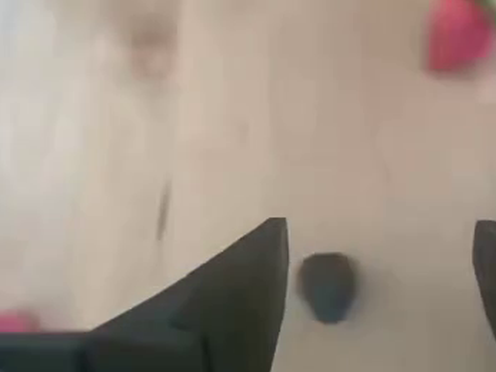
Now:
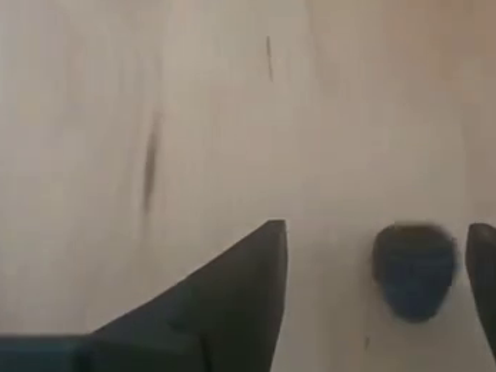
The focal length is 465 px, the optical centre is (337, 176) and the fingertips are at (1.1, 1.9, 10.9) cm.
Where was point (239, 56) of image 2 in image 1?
[224, 130]
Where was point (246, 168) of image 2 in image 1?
[225, 209]
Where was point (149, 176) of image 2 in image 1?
[162, 217]
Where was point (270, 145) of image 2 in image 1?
[242, 193]
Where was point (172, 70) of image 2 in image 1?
[179, 143]
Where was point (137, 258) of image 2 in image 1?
[152, 275]
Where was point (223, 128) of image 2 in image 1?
[211, 181]
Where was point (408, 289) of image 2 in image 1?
[321, 301]
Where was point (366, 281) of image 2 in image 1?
[292, 296]
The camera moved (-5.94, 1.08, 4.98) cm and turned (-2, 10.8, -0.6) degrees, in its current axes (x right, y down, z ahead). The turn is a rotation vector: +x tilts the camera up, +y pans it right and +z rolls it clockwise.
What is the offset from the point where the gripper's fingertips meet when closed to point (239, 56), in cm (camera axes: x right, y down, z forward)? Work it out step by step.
In image 1: (224, 130)
Lens distortion: small
Without the rotation = (224, 130) rotated by (2, -10.8, 0.6) degrees = (125, 108)
Disparity in x = 125 − 239 = -114 px
Pixels from centre = 125 − 337 = -212 px
Depth = (focal length × move right − pixels from centre × move ahead) / disparity = (465 × (-5.94) − (-212) × 4.98) / (-114) = (-2762.1 − (-1055.76)) / (-114) = -1706.34 / (-114) = 15.0 cm
Right of the camera = (x − centre x) × depth / focal length = (239 − 337) × 15.0 / 465 = -3.2 cm
Down from the camera = (y − centre y) × depth / focal length = (56 − 176) × 15.0 / 465 = -3.9 cm
From the fingertips = (right, down, depth) − fingertips = (-3.2, -3.9, 15.0) − (1.1, 1.9, 10.9) = (-4.3, -5.8, 4.1) cm
Between the fingers? no
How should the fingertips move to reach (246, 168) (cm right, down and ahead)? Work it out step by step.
In image 1: (225, 209)
Lens distortion: small
Without the rotation = (225, 209) rotated by (2, -10.8, 0.6) degrees = (127, 193)
Disparity in x = 127 − 246 = -119 px
Pixels from centre = 127 − 337 = -210 px
Depth = (focal length × move right − pixels from centre × move ahead) / disparity = (465 × (-5.94) − (-210) × 4.98) / (-119) = (-2762.1 − (-1045.8)) / (-119) = -1716.3 / (-119) = 14.4 cm
Right of the camera = (x − centre x) × depth / focal length = (246 − 337) × 14.4 / 465 = -2.8 cm
Down from the camera = (y − centre y) × depth / focal length = (168 − 176) × 14.4 / 465 = -0.2 cm
From the fingertips = (right, down, depth) − fingertips = (-2.8, -0.2, 14.4) − (1.1, 1.9, 10.9) = (-3.9, -2.1, 3.5) cm
Between the fingers? no
